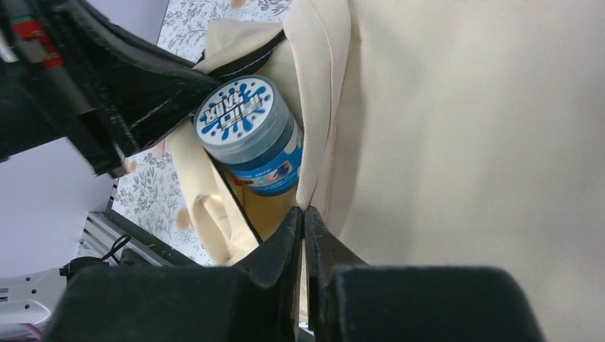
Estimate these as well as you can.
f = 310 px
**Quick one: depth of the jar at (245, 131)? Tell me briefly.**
The camera sees the jar at (245, 131) at a depth of 19.2 cm.

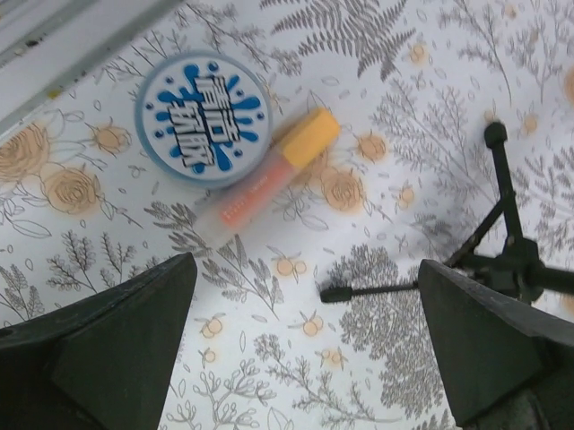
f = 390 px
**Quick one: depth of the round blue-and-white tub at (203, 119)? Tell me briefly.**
The camera sees the round blue-and-white tub at (203, 119) at a depth of 18.4 cm.

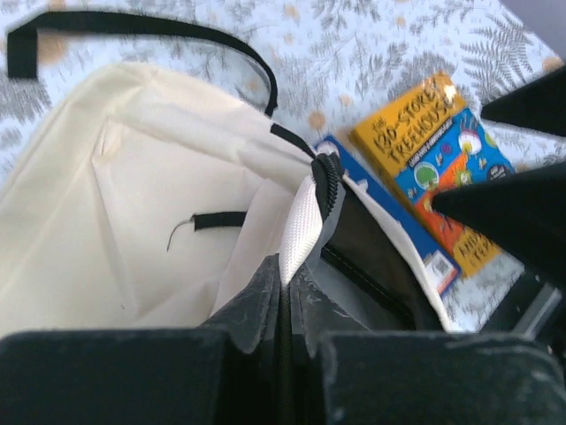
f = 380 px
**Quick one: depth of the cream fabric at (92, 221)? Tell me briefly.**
The camera sees the cream fabric at (92, 221) at a depth of 30.4 cm.

